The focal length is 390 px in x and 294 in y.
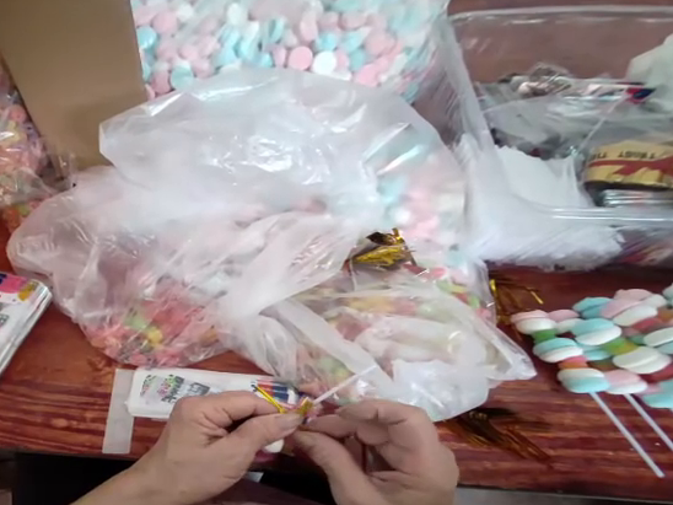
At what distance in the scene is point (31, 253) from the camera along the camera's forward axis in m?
0.274

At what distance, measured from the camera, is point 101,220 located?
11.46 inches

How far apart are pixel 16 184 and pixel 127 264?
239mm

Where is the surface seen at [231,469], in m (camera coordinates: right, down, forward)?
(-0.051, 0.166, 0.199)

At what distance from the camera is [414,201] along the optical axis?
1.577 ft

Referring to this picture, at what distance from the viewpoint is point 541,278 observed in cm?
54.4

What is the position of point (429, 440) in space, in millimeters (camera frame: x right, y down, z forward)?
(53, 139, 235)

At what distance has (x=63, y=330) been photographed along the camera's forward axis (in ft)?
1.057

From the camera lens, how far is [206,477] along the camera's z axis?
0.189m

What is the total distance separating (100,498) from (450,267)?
0.414 m

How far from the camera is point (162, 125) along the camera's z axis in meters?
0.332

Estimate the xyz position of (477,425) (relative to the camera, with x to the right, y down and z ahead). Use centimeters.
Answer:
(11.7, 19.6, 37.8)

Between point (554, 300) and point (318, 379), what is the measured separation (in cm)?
28.9

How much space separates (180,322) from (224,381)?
0.290 ft

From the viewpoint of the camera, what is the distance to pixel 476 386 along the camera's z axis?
344 millimetres

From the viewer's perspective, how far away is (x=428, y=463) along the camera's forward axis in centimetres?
22.7

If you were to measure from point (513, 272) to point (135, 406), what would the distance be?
44.3 centimetres
